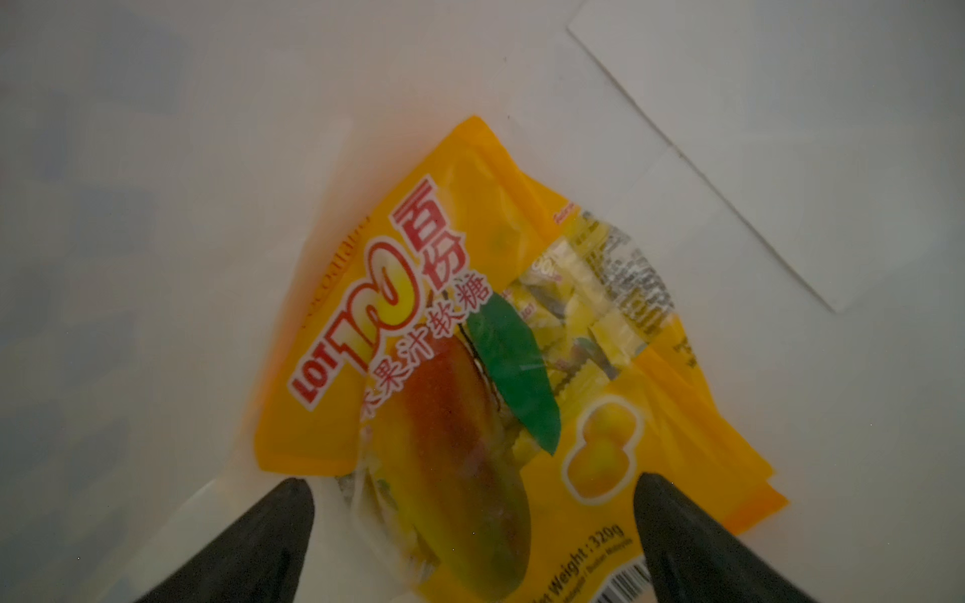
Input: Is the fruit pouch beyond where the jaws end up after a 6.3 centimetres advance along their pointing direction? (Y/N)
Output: N
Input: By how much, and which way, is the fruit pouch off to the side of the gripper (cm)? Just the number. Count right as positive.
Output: 0.8
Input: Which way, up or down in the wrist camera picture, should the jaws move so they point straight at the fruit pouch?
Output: up
